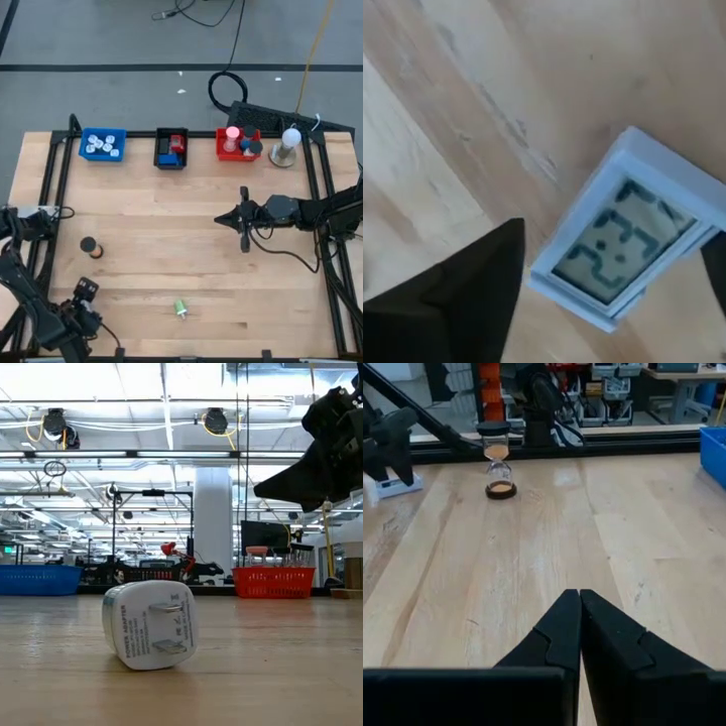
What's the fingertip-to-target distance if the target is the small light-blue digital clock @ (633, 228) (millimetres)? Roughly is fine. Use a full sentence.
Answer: The separation between the fingertips and the small light-blue digital clock @ (633, 228) measures 17 mm.
